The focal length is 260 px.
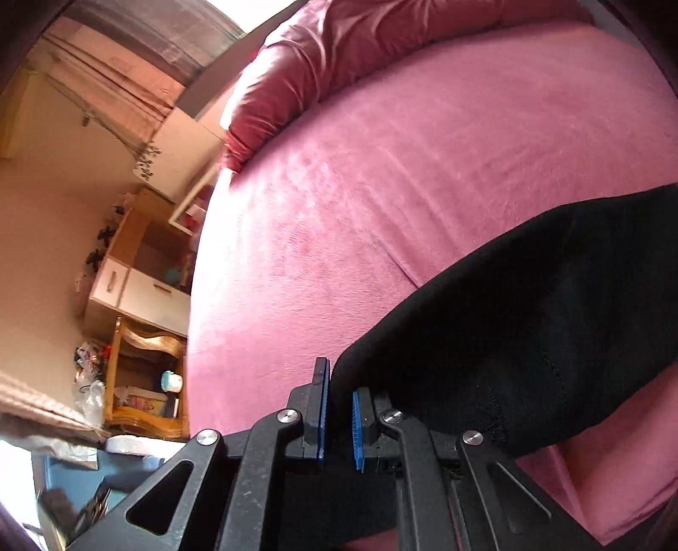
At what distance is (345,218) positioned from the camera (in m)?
0.359

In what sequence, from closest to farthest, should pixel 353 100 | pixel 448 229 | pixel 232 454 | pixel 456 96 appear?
1. pixel 232 454
2. pixel 448 229
3. pixel 456 96
4. pixel 353 100

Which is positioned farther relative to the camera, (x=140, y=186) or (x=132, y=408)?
(x=140, y=186)

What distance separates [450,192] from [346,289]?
0.572 feet

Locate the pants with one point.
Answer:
[530,318]

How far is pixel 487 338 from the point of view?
0.562ft

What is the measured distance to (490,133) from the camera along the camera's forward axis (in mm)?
268

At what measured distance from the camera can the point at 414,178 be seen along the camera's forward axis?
0.315 meters

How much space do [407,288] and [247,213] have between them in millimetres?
445

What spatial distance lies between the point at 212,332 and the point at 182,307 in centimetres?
110.3

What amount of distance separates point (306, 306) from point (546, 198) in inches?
12.70

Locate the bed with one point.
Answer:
(382,191)

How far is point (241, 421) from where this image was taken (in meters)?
0.336

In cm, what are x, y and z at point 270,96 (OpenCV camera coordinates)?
(-18.4, -55.1, 54.9)

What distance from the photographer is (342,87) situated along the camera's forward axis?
54.6cm

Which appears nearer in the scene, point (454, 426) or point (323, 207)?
point (454, 426)

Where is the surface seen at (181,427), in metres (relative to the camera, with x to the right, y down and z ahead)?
(-0.746, 0.630, 0.974)

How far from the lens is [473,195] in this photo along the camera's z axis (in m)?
0.256

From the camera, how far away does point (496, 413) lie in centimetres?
15.0
